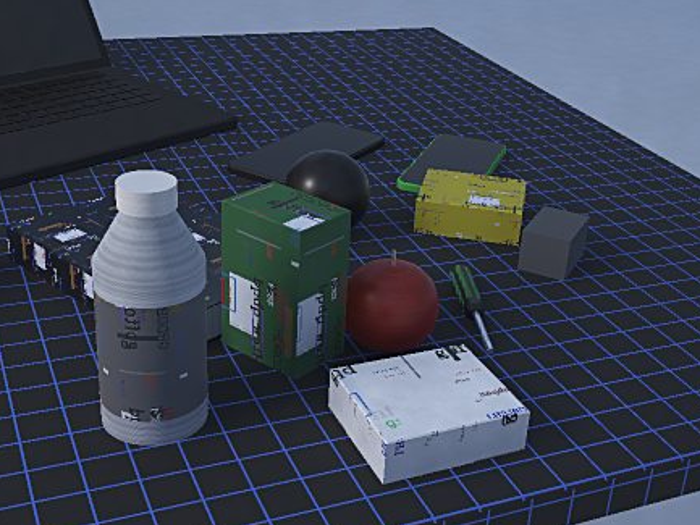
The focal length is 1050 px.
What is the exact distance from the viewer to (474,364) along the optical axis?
1.979 ft

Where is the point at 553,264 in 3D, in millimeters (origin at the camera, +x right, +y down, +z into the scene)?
(149, 1, 764)

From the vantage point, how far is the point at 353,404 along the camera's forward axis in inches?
22.30

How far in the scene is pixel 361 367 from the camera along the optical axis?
594mm

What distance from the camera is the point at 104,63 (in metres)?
1.14

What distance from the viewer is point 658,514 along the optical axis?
1.68 meters

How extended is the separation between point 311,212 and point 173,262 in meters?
0.11

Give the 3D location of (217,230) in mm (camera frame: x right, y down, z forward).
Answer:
(-94, -23, 752)

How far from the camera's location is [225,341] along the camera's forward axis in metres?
0.66

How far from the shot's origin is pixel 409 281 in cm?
63.6

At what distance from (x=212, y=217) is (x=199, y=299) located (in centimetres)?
23.2

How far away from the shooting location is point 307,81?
117.7cm

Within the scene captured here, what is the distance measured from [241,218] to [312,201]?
0.143 ft

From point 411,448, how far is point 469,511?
4.3 centimetres

